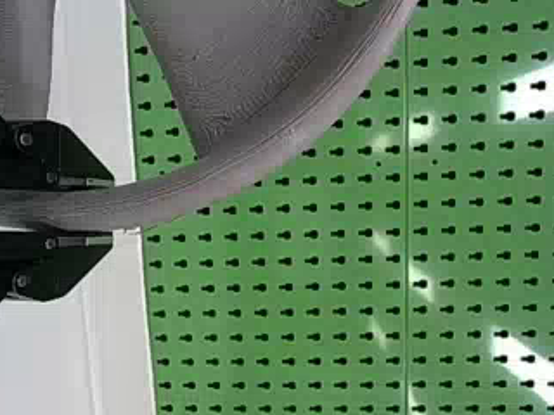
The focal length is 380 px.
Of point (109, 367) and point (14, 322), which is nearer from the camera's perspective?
point (14, 322)

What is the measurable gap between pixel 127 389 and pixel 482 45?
865mm

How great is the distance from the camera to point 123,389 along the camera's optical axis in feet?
2.094

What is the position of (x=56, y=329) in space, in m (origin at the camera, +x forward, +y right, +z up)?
(0.459, -0.281, -0.155)

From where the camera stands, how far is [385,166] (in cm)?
67.8

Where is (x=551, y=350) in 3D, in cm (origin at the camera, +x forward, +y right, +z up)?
(69.7, 50.4, -26.3)

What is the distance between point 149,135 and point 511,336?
0.768 meters

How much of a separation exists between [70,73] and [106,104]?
0.089 metres

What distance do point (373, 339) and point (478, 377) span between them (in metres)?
0.210

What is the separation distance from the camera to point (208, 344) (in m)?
0.719

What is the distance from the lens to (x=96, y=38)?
0.663m

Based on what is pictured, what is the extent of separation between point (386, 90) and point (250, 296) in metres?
0.450

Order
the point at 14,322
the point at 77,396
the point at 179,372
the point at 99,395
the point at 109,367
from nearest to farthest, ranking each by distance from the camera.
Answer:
1. the point at 14,322
2. the point at 77,396
3. the point at 99,395
4. the point at 109,367
5. the point at 179,372

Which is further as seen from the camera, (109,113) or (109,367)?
(109,113)

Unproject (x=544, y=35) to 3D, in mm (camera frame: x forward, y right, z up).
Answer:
(648, 454, 293)

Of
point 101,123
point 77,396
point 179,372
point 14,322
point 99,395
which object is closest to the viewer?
point 14,322

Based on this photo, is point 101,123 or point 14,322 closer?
point 14,322

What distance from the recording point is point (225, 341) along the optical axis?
71.7 centimetres

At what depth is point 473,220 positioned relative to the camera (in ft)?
2.237

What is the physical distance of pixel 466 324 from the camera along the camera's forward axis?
0.699 meters

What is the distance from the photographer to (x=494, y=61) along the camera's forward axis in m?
0.655

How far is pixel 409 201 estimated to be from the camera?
2.238 ft

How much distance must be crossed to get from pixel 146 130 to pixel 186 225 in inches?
7.56
